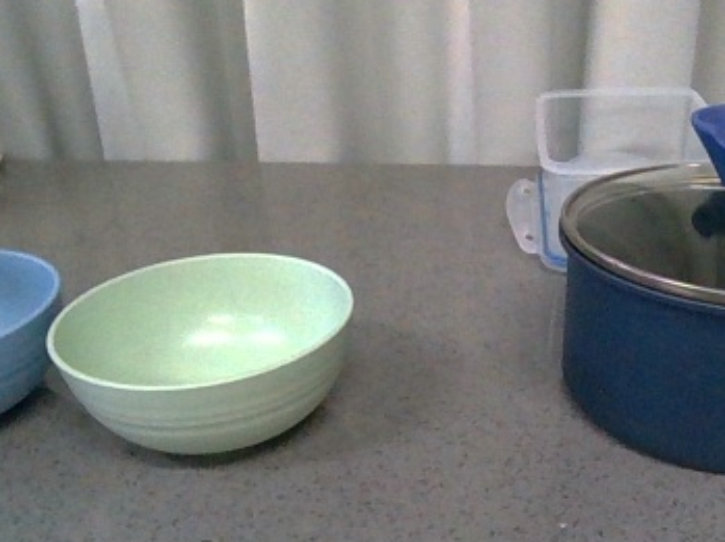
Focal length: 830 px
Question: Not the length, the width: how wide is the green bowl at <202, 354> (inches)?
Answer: About 4.9 inches.

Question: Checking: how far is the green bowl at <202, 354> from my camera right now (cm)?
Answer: About 42.1 centimetres.

